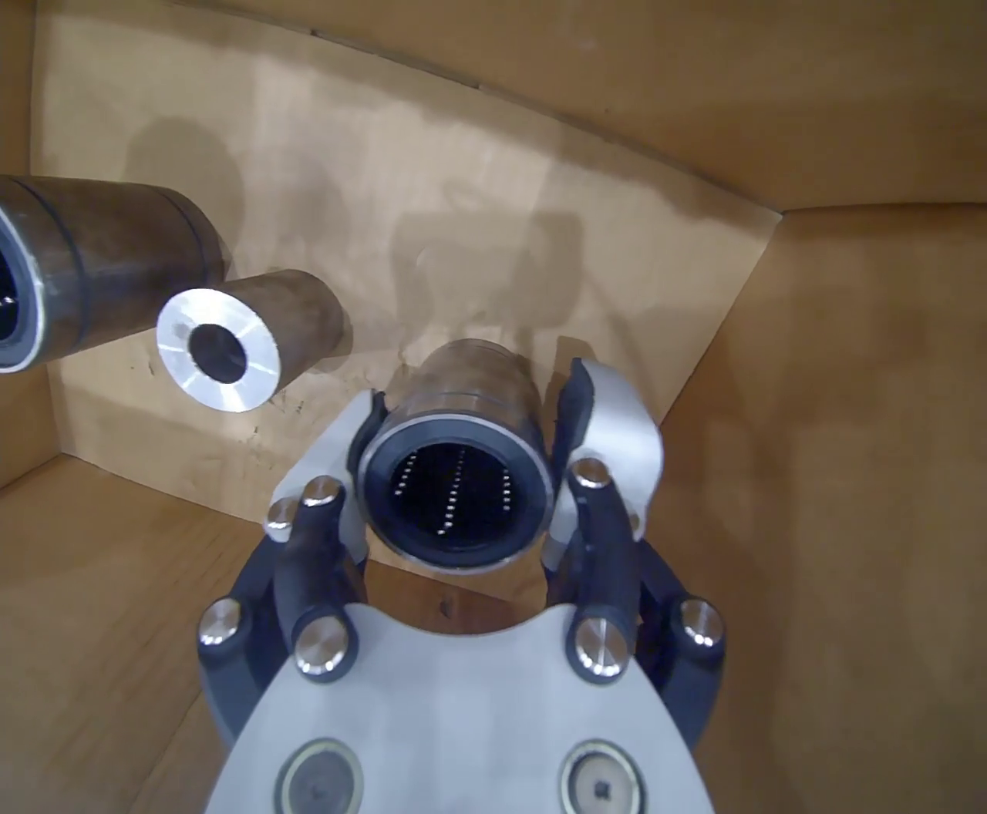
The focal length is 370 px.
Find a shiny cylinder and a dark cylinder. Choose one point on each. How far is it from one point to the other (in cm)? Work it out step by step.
Shiny cylinder: at (94, 258), depth ≈ 9.3 cm
Dark cylinder: at (453, 482), depth ≈ 10.2 cm
Gap in the image plane ≈ 11.5 cm
Depth gap = 10.2 − 9.3 = 0.9 cm
Distance = √(gap in the image plane² + depth gap²) = √(11.5² + 0.9²) = 11.5 cm
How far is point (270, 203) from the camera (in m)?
0.13
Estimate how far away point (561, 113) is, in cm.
11.2
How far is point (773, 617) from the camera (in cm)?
8.2
